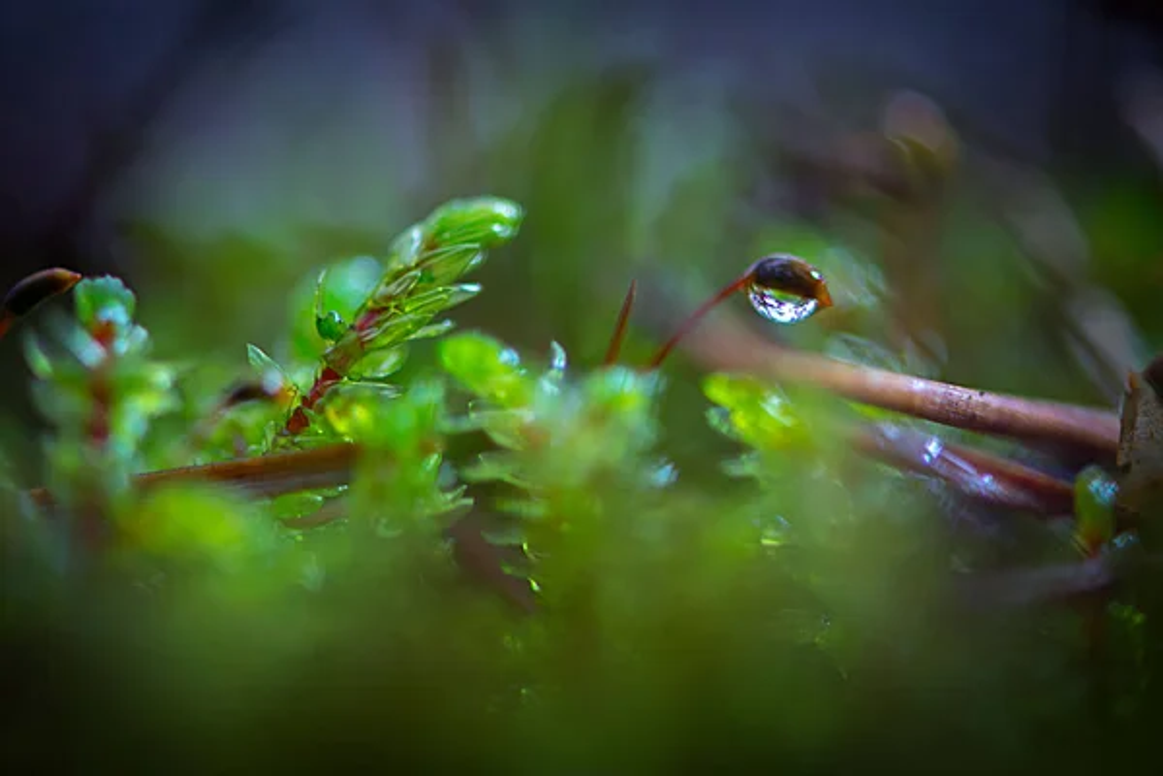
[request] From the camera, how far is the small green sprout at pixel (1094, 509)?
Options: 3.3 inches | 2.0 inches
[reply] 2.0 inches
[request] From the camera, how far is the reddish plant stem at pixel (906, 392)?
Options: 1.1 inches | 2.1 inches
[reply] 2.1 inches
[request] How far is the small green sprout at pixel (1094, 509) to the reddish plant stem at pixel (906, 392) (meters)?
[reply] 0.008 meters
